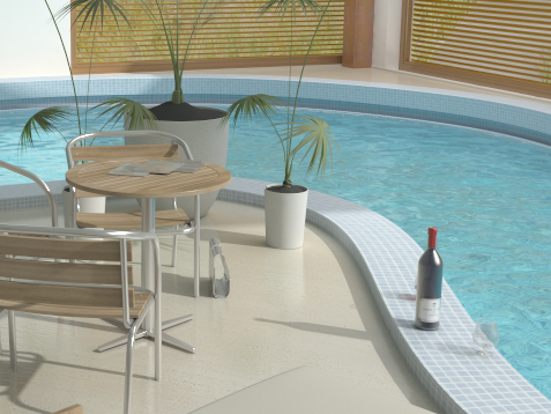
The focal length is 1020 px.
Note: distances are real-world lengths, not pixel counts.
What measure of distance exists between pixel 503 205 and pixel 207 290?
3668 mm

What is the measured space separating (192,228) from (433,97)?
23.7 ft

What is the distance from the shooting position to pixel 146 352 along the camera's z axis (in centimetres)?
429

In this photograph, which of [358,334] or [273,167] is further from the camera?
[273,167]

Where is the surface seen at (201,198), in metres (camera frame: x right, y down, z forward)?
(-0.45, -0.05, 6.24)

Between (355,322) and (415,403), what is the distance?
834 millimetres

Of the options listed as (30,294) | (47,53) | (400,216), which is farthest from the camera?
(47,53)

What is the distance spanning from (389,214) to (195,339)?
3474mm

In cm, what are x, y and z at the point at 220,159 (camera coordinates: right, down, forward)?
(-34, -29, 625)

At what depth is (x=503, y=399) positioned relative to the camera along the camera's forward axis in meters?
3.84

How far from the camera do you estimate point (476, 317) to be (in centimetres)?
564

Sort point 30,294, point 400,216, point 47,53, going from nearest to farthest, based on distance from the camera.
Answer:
point 30,294, point 400,216, point 47,53

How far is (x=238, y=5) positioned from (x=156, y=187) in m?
16.3

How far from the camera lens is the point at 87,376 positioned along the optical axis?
4.02m

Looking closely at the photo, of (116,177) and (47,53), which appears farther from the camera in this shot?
(47,53)

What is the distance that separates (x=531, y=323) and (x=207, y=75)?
303 inches

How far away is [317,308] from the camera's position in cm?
490

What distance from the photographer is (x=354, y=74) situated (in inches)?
541

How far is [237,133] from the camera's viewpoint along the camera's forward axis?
35.1 ft

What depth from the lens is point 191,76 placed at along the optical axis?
12.5 metres

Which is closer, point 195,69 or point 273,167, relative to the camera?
point 273,167

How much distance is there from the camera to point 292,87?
1241cm

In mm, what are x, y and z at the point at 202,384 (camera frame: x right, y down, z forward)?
(-284, 685, 4006)
